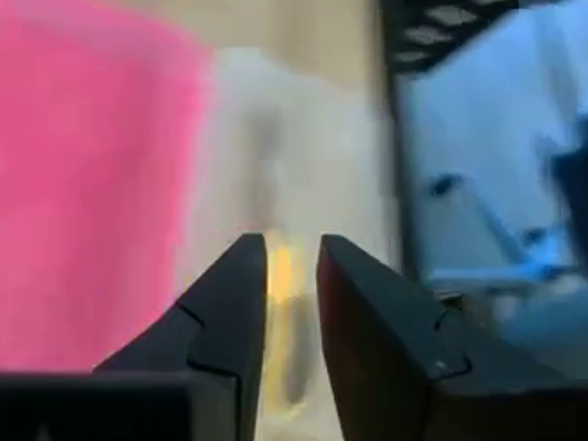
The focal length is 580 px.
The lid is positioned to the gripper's left.
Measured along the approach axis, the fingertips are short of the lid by 19.0 cm.
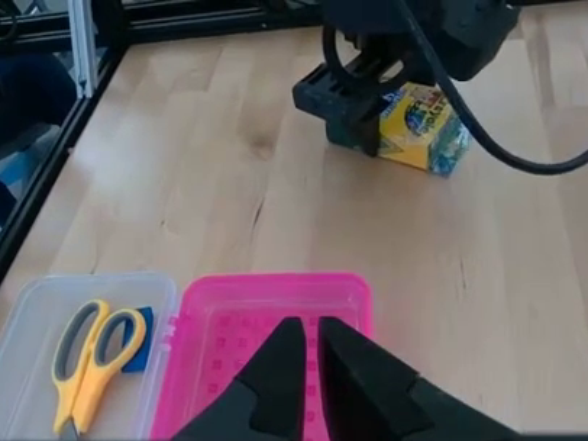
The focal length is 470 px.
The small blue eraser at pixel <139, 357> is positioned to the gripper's left.
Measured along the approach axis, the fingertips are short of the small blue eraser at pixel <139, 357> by 20.6 cm.
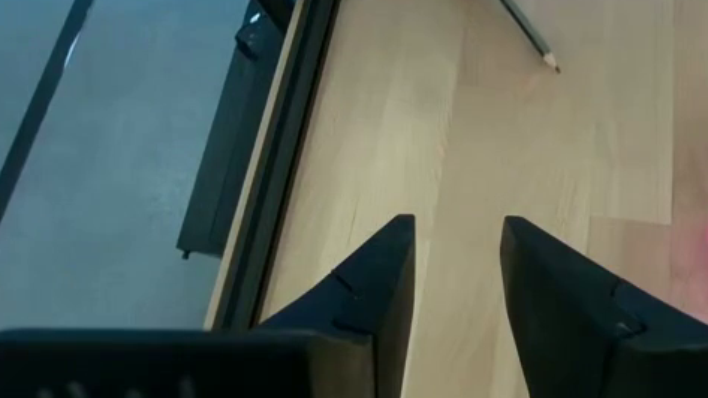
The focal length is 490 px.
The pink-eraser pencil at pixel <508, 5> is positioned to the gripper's right.
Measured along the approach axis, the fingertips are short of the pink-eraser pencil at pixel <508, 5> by 26.2 cm.
